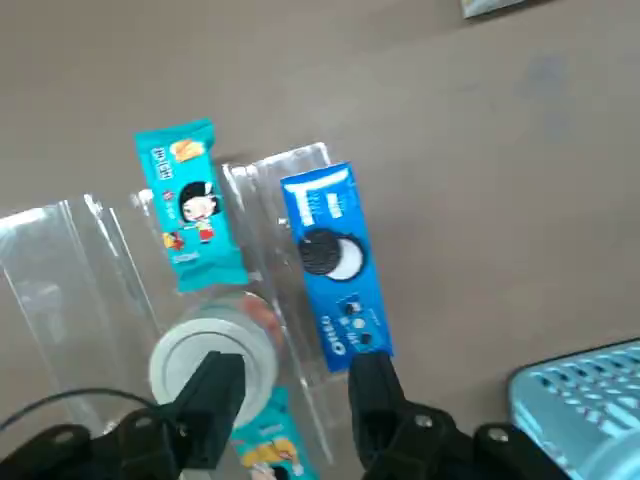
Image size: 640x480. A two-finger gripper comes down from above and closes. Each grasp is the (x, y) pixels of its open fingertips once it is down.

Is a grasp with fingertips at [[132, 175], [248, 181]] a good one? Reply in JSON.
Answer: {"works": true}

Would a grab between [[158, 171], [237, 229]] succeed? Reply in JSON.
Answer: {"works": false, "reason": "too_narrow"}

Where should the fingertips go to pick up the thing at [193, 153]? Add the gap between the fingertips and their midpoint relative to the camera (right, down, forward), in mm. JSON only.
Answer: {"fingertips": [[150, 205], [245, 197]], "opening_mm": 75, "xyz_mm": [-98, -34, 303]}

